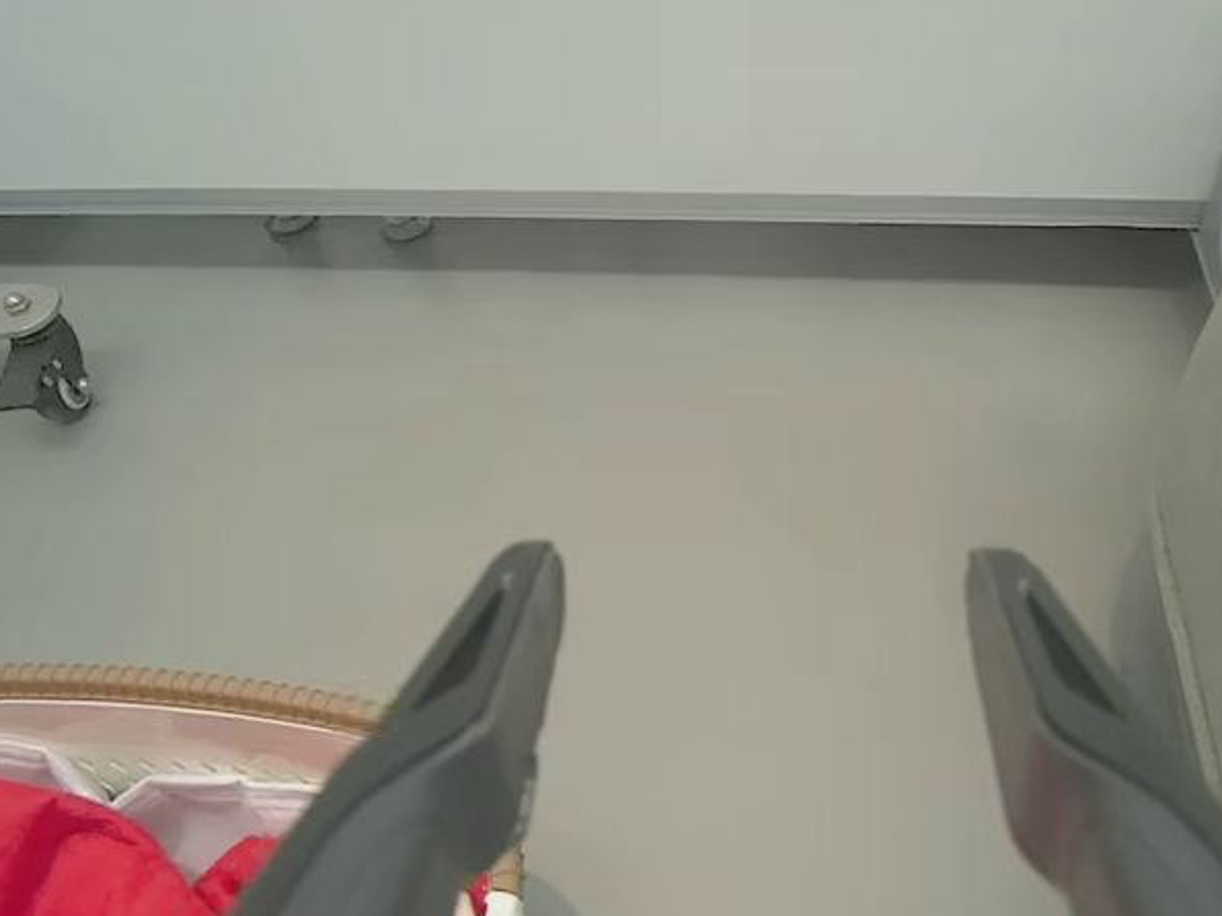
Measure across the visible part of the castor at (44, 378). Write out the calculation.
True span: about 6.2 cm
Edges: (39, 413), (55, 316)
Span in pixels = sqrt((55 - 39)^2 + (413 - 316)^2) = 98 px
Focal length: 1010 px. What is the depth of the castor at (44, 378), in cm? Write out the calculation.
Depth = focal length * true span / span in pixels = 1010 * 6.2 / 98 = 63.9 cm
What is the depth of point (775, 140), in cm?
60.9
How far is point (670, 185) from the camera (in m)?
0.638
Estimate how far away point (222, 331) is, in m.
0.702
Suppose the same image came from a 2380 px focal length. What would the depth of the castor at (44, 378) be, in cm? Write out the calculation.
Depth = focal length * true span / span in pixels = 2380 * 6.2 / 98 = 150.6 cm
